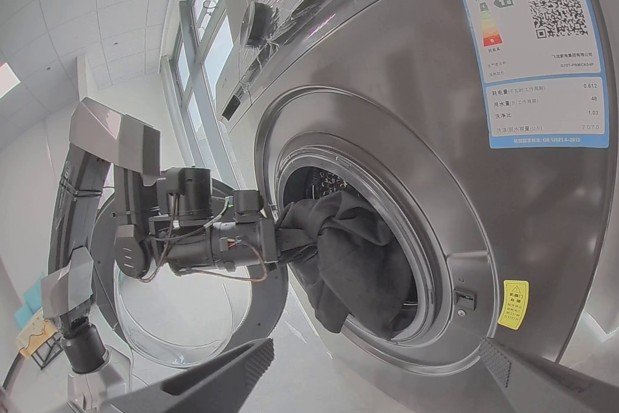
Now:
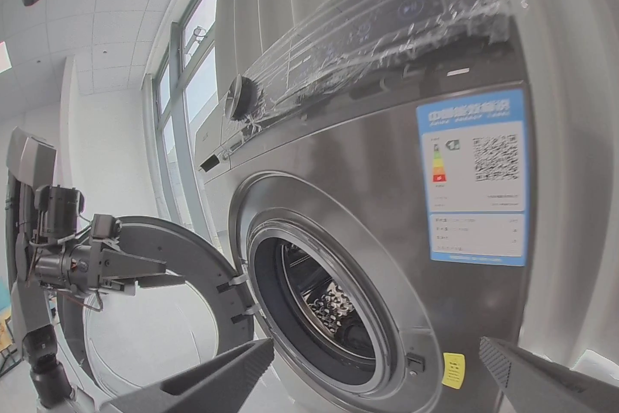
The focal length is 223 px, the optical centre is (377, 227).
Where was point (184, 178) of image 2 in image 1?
[213, 148]
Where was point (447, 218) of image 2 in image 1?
[508, 89]
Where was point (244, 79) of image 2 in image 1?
[257, 5]
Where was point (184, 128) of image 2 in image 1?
[207, 100]
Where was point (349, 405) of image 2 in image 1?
[387, 355]
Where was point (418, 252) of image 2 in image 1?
[472, 143]
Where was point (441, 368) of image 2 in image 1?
[498, 302]
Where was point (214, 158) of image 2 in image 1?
[235, 101]
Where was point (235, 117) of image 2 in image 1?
[250, 43]
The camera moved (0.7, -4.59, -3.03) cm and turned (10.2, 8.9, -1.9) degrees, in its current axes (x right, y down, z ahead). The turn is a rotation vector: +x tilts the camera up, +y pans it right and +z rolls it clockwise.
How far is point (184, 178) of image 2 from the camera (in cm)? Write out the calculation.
Same point in image 1: (213, 148)
Lens distortion: too large to triangulate
Depth by eye ~ 192.1 cm
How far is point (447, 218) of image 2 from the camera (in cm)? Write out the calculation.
Same point in image 1: (508, 89)
Lens distortion: too large to triangulate
Depth by eye ~ 14.9 cm
